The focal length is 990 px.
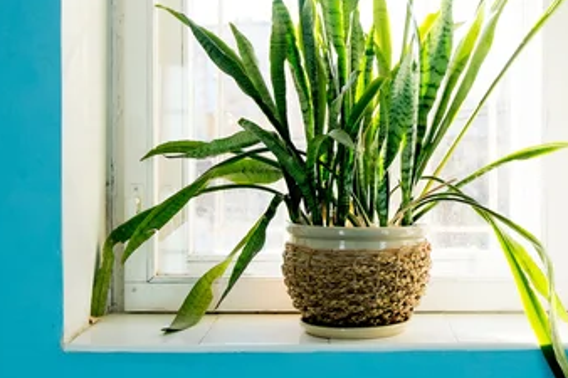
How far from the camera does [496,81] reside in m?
1.70

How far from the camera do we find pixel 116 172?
197 centimetres

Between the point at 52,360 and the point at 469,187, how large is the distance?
88 cm

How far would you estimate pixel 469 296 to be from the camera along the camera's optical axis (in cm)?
194

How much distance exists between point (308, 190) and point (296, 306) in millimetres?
207

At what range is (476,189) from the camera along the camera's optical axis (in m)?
2.02

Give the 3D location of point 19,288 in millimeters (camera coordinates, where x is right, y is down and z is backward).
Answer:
(-444, 166, -1704)

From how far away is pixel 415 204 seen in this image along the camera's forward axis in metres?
1.72

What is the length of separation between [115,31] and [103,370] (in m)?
0.66

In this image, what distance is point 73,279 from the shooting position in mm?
1759

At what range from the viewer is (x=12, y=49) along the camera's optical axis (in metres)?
1.69

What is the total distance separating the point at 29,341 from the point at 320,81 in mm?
659

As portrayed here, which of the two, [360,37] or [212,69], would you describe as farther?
[212,69]

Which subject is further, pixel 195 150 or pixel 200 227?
pixel 200 227

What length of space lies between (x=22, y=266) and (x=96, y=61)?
421mm

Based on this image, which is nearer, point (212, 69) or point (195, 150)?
point (195, 150)

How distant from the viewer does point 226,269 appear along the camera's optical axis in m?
1.86

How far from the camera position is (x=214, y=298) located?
6.41 ft

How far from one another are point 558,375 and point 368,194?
1.44 ft

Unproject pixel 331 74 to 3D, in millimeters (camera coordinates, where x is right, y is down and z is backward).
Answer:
(83, -198, -1700)

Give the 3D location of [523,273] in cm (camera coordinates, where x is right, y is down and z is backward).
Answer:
(41, 14, -166)
